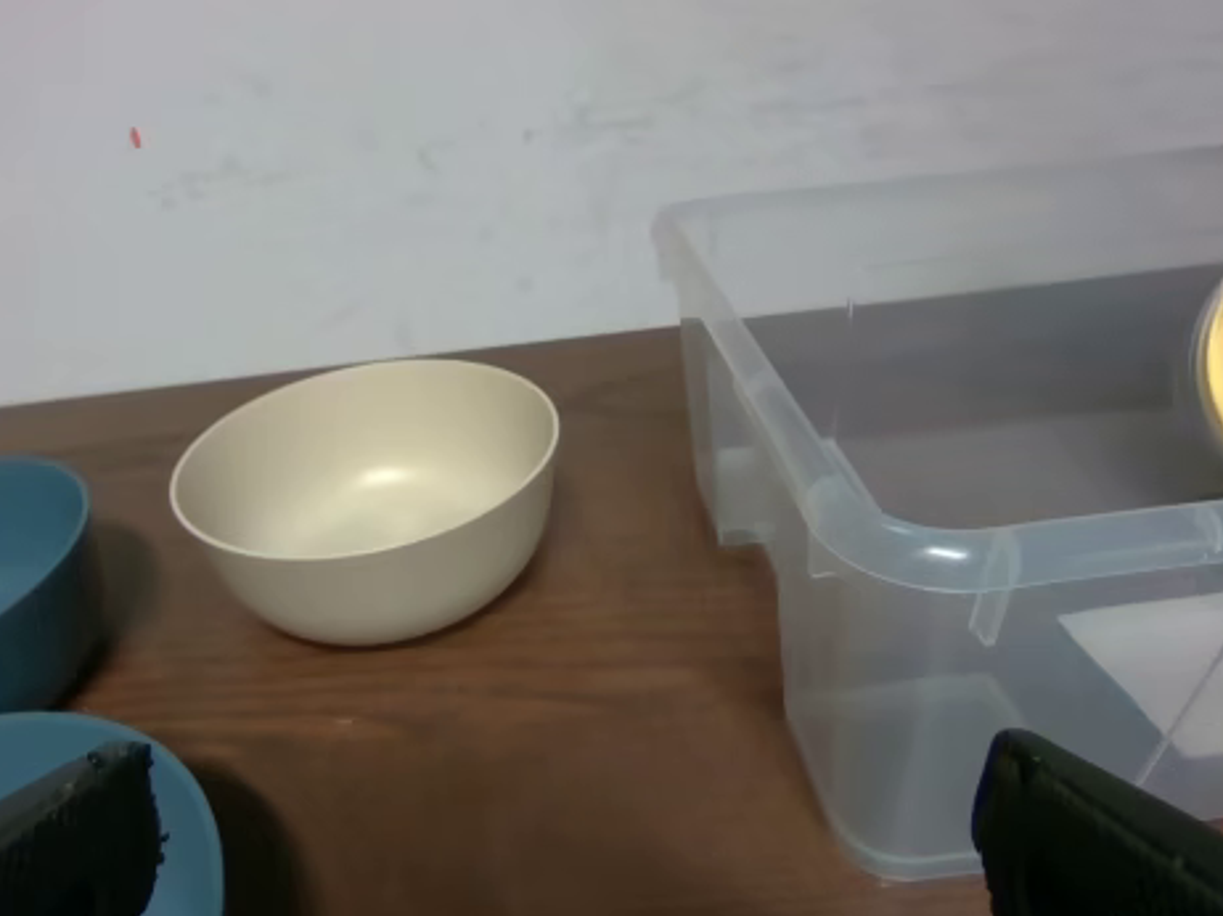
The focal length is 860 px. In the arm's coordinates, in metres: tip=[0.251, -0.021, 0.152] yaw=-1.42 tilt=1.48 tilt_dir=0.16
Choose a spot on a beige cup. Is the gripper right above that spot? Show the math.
Beige cup: pixel (363, 485)
Where the gripper would land: below the image
Error right in the image: about -0.104 m
Error up in the image: about 0.301 m
Image right, in the arm's axes = (cos(yaw), sin(yaw)) = (cos(-1.42), sin(-1.42)) = (0.150, -0.989)
Image up, in the arm's axes = (-sin(yaw), cos(yaw)) = (0.989, 0.150)
Move = error right * image right + error up * image up = -0.104 * (0.150, -0.989) + 0.301 * (0.989, 0.150) = (0.282, 0.148) m
Goal = tip + move = (0.251, -0.021) + (0.282, 0.148) = (0.533, 0.127) m
Length of the move = sqrt(0.282^2 + 0.148^2) = 0.318 m
Lined up (within 0.02 m)? 0.318 >= 0.02, so no
